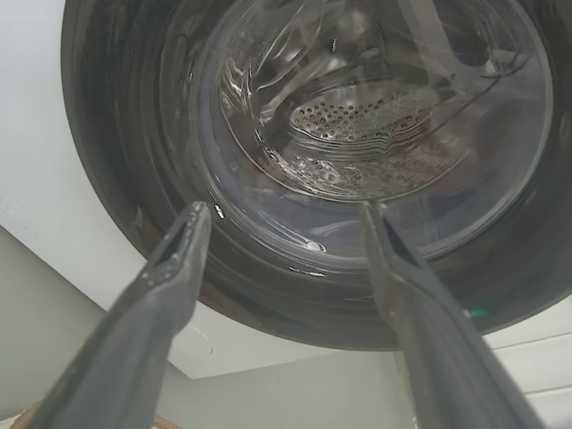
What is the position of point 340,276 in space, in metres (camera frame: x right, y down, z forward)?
(0.060, 0.067, 0.422)

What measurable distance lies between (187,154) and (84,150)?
0.295 ft

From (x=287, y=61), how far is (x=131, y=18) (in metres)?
0.13

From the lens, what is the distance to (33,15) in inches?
12.36

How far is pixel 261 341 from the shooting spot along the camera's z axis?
1.777 feet

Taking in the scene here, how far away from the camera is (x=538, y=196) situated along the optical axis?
329 mm

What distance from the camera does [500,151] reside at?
0.34m

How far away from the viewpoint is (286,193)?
421 mm

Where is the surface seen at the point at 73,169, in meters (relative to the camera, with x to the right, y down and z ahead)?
(-0.226, -0.049, 0.410)

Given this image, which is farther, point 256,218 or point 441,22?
point 256,218

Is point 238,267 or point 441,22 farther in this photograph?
point 238,267

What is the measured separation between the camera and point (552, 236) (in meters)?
0.34

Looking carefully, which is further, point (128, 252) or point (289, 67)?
point (128, 252)

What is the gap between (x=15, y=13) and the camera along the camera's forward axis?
1.038ft

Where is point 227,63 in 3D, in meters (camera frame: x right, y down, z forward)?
(-0.052, -0.136, 0.337)

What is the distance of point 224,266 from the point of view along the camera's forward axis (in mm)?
415

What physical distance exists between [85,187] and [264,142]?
0.670ft

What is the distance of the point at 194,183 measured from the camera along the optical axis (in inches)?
15.02

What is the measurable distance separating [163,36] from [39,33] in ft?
0.40

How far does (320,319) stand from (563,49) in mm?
330

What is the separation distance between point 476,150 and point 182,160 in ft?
0.92
